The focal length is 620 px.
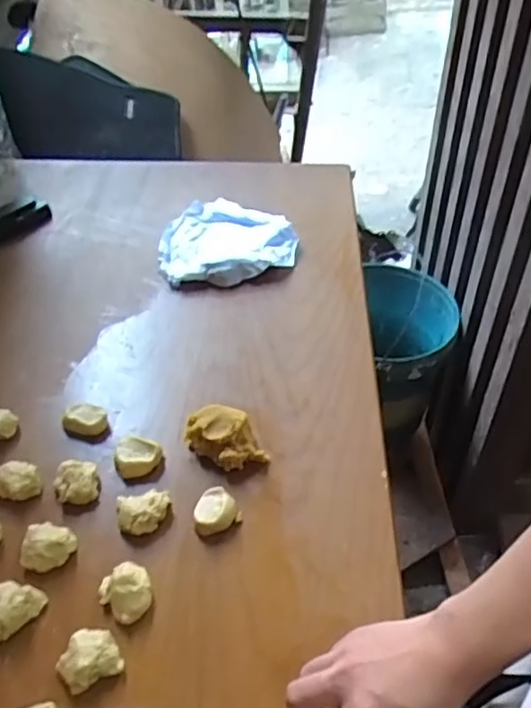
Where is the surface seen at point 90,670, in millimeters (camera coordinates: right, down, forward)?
(-140, 253, 487)

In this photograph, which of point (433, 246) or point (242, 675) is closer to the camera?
point (242, 675)

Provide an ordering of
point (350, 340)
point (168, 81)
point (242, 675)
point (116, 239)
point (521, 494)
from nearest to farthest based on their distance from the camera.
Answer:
point (242, 675)
point (350, 340)
point (116, 239)
point (521, 494)
point (168, 81)

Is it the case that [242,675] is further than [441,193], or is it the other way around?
[441,193]

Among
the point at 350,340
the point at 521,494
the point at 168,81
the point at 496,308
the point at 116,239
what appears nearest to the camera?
the point at 350,340

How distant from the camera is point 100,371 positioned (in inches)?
28.94

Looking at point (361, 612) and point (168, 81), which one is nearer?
point (361, 612)

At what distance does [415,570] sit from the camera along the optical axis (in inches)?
50.81

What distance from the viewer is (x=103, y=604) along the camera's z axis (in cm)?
53.9

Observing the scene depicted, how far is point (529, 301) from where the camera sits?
94.9 cm

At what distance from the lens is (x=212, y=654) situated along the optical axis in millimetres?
509

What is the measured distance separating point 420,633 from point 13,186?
2.914 ft

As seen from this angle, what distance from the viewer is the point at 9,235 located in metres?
0.90

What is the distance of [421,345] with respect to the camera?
1.33m

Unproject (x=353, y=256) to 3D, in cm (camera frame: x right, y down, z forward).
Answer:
(12.3, -13.6, 86.5)

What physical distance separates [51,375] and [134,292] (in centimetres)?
16.2

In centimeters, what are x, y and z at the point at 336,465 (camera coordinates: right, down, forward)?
(7.4, 11.6, 63.9)

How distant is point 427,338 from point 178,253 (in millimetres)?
683

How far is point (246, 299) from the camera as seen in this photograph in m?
0.81

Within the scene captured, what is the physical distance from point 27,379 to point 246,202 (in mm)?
409

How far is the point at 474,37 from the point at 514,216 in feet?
1.24

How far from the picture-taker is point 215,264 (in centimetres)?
81.7

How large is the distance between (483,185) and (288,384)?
2.124 ft
